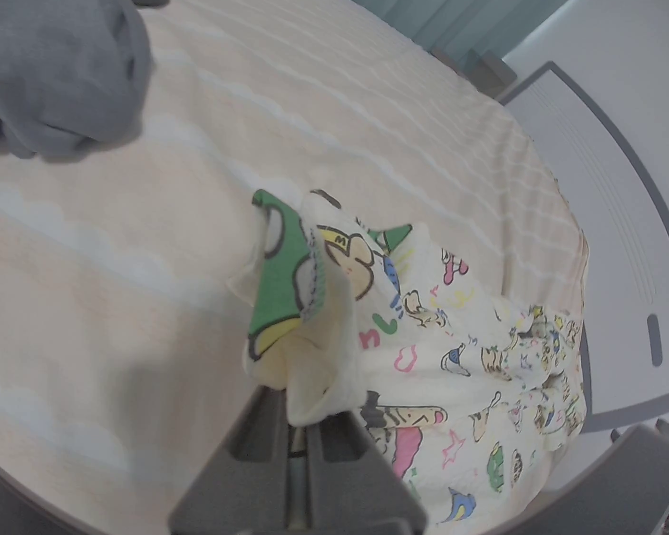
Of the two, the point at (351,130) and the point at (486,134), the farther is the point at (486,134).
When the point at (232,363) and the point at (198,125) are compared by distance to the camera, the closer is the point at (232,363).
Between the point at (370,46) and the point at (198,125), the distance is 46.9 cm.
Relative to the camera, the point at (173,398) sits at a depth of 8.2 cm.
Measured from the camera, the farther of the point at (133,215) and the point at (370,46) is the point at (370,46).
